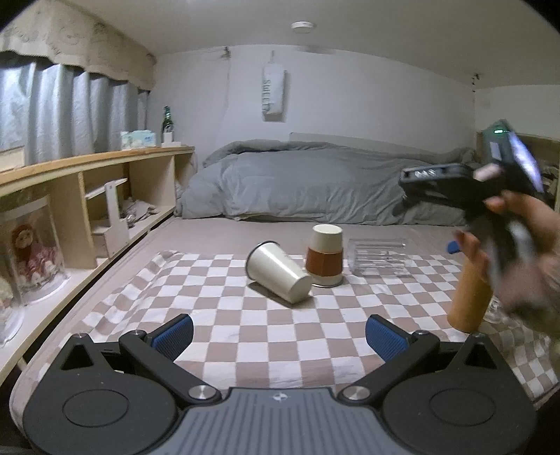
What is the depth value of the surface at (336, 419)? 5 centimetres.
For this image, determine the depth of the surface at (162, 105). 127 centimetres.
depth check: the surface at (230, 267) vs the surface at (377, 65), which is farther The surface at (377, 65).
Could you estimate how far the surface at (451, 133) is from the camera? 138 centimetres.
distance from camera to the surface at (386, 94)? 129 centimetres.
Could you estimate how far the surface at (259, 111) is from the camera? 133 centimetres.
